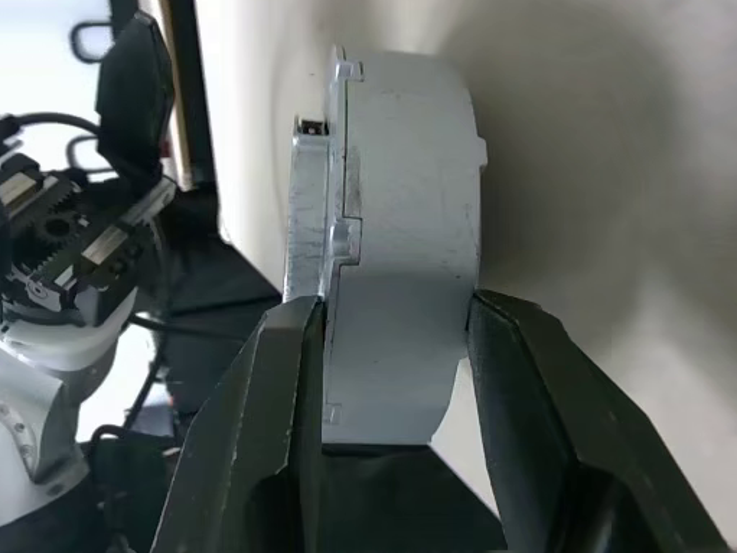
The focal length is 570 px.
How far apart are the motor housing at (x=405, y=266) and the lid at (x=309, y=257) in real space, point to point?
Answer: 29 millimetres or so.
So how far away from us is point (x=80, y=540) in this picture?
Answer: 280 millimetres from the camera.
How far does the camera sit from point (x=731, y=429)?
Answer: It's about 93 millimetres away.
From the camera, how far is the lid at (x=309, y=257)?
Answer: The camera is 114 millimetres from the lid at (x=309, y=257).
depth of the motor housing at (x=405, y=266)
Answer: Roughly 91 millimetres from the viewpoint.
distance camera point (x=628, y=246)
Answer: Roughly 102 millimetres from the viewpoint.
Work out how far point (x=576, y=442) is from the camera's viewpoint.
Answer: It's roughly 64 millimetres from the lens.
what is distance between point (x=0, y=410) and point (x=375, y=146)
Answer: My estimate is 240 millimetres.
